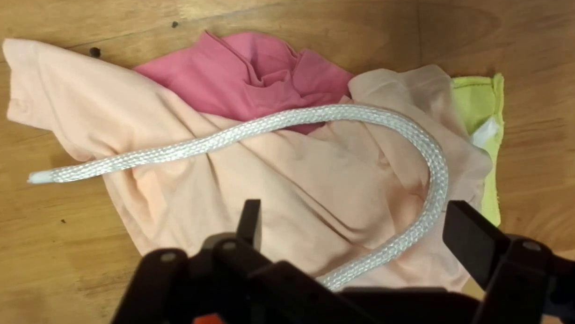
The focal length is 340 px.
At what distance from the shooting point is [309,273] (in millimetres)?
294

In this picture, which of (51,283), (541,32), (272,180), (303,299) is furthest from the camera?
(51,283)

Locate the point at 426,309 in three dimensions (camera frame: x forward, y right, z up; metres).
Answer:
(0.088, 0.036, -0.038)

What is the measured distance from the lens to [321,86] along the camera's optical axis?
1.016 ft

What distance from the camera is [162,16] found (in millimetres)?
304

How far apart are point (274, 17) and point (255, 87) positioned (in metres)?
0.075

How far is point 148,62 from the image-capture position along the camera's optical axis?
0.313 m

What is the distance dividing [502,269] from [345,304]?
4.9cm

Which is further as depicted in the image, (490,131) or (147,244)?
(147,244)

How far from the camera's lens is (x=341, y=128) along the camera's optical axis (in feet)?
0.951

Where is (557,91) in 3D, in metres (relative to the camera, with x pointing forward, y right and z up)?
(0.322, 0.254, 0.067)

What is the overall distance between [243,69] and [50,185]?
238mm

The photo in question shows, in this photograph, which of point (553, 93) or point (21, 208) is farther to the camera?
point (21, 208)

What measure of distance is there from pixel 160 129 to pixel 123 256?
0.552 ft

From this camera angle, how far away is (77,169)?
1.034ft

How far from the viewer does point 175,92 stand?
313 mm

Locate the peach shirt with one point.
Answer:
(316, 186)

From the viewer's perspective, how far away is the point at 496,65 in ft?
1.035

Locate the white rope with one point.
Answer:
(437, 172)

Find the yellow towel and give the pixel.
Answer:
(470, 101)

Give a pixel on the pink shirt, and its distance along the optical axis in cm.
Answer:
(251, 83), 28.5 cm
